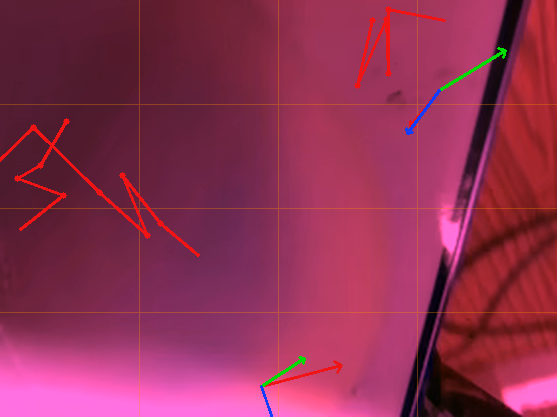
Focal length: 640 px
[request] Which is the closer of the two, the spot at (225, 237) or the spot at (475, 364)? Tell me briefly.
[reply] Should be the spot at (225, 237).
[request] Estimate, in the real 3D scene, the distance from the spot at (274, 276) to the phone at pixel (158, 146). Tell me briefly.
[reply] Roughly 0.9 inches.
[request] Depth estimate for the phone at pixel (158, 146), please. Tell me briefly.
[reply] Roughly 2.8 inches from the viewpoint.
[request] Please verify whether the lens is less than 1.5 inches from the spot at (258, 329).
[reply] no
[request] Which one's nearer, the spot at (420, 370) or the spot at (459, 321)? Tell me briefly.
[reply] The spot at (420, 370) is nearer the lens.
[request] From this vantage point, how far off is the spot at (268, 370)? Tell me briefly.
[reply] Roughly 3.4 inches from the viewpoint.
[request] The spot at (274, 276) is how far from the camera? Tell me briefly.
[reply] The camera is 3.2 inches from the spot at (274, 276).
